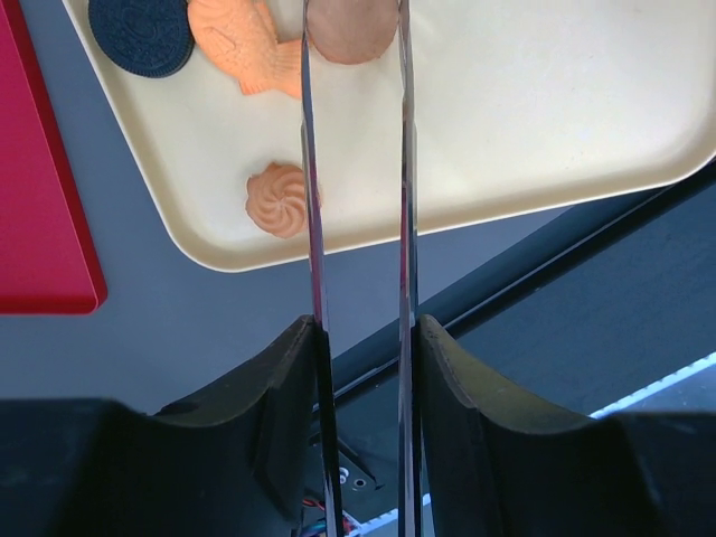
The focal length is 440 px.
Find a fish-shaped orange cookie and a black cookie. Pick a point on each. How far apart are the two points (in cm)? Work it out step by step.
Fish-shaped orange cookie: pixel (235, 30), depth: about 20.0 cm
Black cookie: pixel (145, 36), depth: about 20.6 cm
Offset across the image: about 4.4 cm
Depth offset = 20.6 - 20.0 = 0.6 cm
Total distance = sqrt(offset across the image^2 + depth offset^2) = sqrt(4.4^2 + 0.6^2) = 4.4 cm
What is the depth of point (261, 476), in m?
0.070
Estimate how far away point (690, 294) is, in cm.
27.9
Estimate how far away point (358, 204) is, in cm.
25.6
